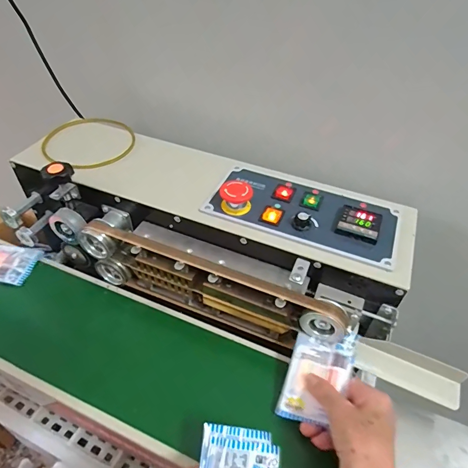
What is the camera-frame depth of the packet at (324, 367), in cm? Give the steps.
Edges: (352, 331), (323, 427)
Actual size parallel to the image plane: about 10.7 cm
Size in the image = sqrt((352 - 323)^2 + (427 - 331)^2) = 100 px
Focal length: about 360 px
Depth = focal length * actual size / size in the image = 360 * 10.7 / 100 = 38.5 cm
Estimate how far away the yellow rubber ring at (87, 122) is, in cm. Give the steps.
Edges: (41, 143), (134, 143)
Actual size parallel to the image plane: about 14.2 cm
Size in the image = 134 - 41 = 93 px
Depth = focal length * actual size / size in the image = 360 * 14.2 / 93 = 55.0 cm
